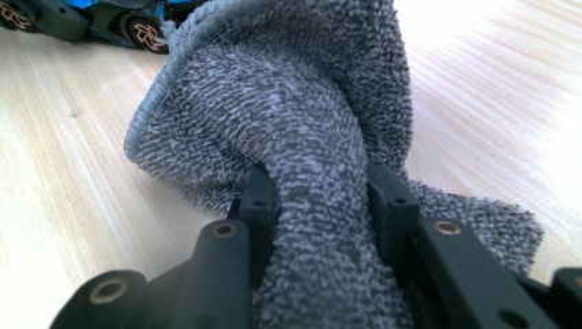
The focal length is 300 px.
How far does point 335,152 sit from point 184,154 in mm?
46

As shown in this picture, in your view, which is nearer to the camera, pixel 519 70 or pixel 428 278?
pixel 428 278

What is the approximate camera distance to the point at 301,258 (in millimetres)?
67

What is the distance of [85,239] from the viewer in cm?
11.2

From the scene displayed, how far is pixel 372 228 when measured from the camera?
0.258ft

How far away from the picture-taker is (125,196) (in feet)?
0.40

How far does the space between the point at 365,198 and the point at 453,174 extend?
6.2cm

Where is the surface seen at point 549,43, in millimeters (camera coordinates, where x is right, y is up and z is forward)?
(146, 68, 167)

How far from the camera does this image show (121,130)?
14.0 cm

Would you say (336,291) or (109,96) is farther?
(109,96)

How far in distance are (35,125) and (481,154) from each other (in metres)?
0.21

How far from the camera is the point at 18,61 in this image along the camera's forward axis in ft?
0.55

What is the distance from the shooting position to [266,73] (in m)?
0.09

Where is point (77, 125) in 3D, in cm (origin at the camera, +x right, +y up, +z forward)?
(-10.2, 1.9, 14.2)

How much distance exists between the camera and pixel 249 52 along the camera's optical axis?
0.09 m

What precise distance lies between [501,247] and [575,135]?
0.297 ft

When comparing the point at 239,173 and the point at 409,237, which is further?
the point at 239,173

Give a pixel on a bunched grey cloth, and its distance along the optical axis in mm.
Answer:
[287,103], 85 mm
